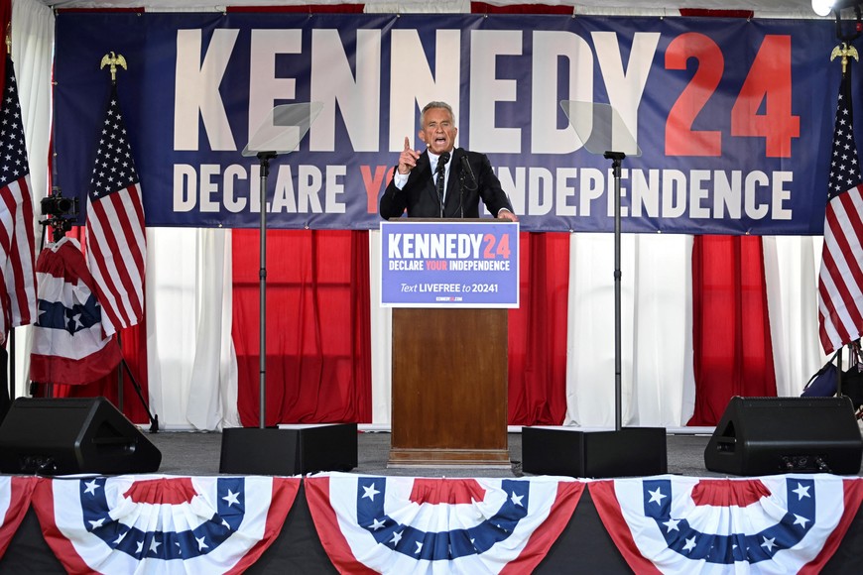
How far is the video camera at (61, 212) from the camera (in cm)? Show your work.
Endpoints: (58, 188), (53, 242)
True size ≈ 33.9 cm
Size in pixels = √((58 − 53)² + (242 − 188)²) = 54 px
Focal length ≈ 1000 px
Depth = focal length × true size ÷ size in pixels = 1000 × 33.9 ÷ 54 = 627.8 cm
